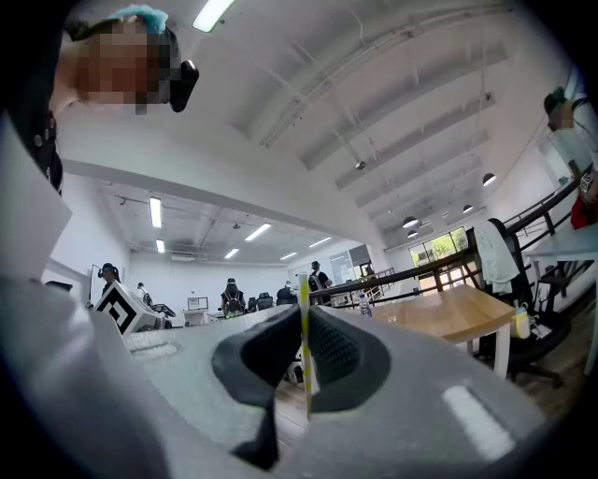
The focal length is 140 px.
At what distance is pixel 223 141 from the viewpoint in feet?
5.44

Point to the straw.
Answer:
(306,365)

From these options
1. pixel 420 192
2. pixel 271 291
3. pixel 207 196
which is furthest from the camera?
pixel 271 291

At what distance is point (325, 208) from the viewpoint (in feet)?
10.32

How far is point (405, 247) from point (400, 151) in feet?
16.26

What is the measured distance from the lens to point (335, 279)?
236.27 inches

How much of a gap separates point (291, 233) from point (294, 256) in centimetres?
156.2

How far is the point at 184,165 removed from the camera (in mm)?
1200

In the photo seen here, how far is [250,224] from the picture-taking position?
4.85 m

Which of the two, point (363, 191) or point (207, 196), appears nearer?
point (207, 196)

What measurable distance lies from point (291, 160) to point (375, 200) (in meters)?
3.83

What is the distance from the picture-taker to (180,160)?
1175mm

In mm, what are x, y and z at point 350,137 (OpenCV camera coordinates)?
(1017, -2006, 2456)

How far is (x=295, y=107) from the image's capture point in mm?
1681

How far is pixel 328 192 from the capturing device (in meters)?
3.59

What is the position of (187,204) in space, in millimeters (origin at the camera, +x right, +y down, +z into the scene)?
(-3038, -856, 3141)

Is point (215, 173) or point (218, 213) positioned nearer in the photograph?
point (215, 173)

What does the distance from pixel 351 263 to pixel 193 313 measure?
6.88 m
